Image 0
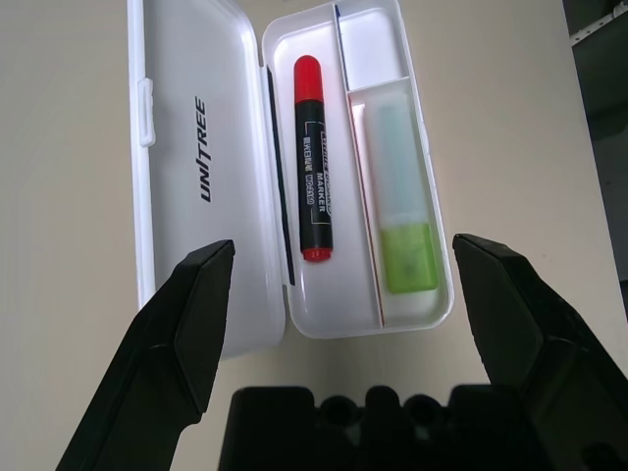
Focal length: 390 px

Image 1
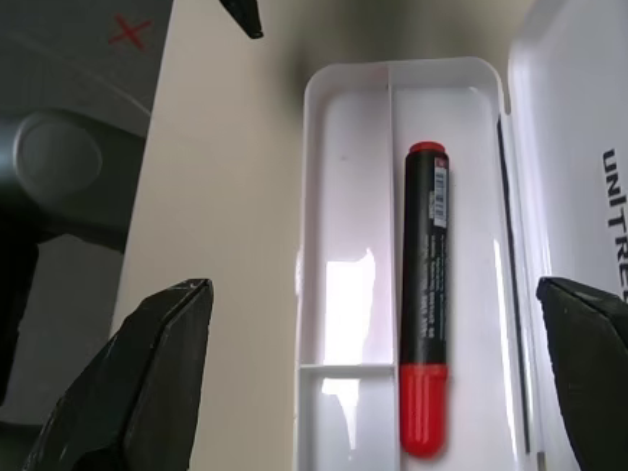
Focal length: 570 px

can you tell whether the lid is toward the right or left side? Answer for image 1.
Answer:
Right
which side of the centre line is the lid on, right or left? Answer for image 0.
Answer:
Left
